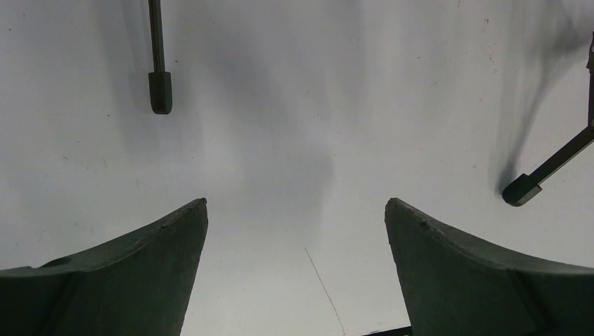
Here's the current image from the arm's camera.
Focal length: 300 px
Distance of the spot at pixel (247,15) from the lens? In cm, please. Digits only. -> 16.5
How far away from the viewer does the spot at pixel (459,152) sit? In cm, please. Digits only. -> 20.2
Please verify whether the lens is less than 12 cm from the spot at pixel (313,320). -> no
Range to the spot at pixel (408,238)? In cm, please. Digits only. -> 11.7
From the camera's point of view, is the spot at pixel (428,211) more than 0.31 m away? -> no
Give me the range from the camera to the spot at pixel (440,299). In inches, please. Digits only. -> 3.6
